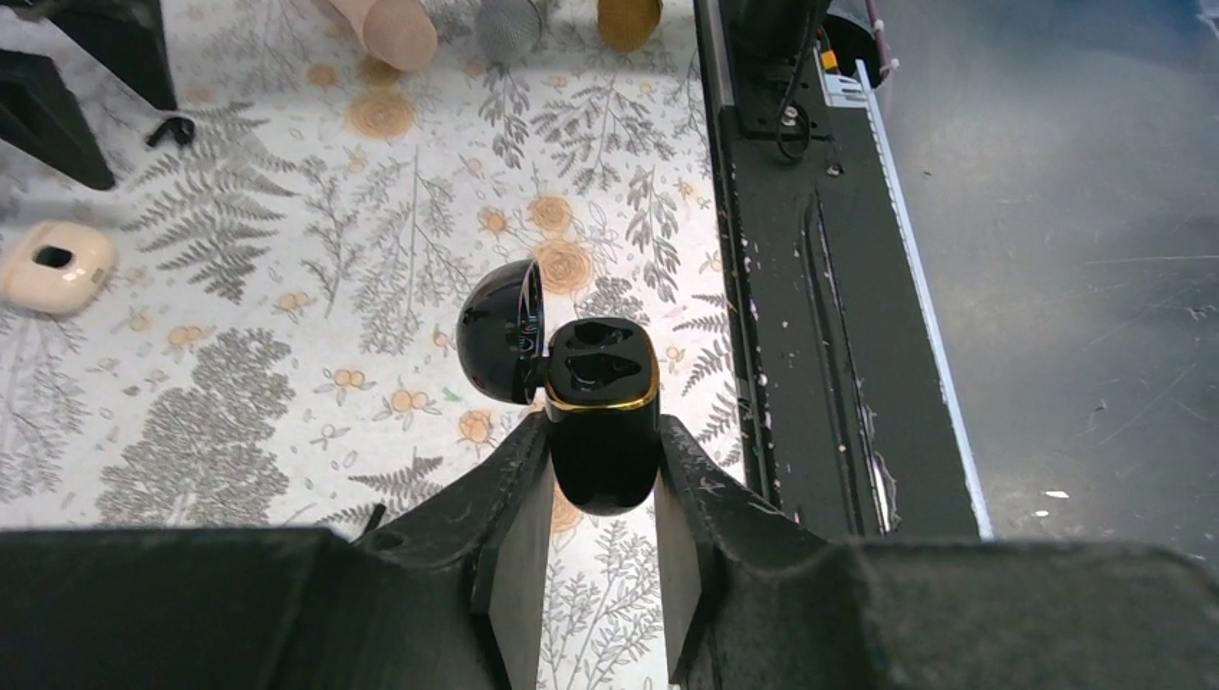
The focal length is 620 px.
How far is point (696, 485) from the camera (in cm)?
9.8
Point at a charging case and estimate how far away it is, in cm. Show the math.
Position in the image: (56, 266)
Opposite edges: (44, 313), (67, 222)
Apparent size = sqrt((67 - 44)^2 + (313 - 222)^2) = 94 px
True size: about 5.2 cm
Depth = focal length * true size / apparent size = 620 * 5.2 / 94 = 34.3 cm
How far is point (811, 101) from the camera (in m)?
0.476
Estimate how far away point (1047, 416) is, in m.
0.395
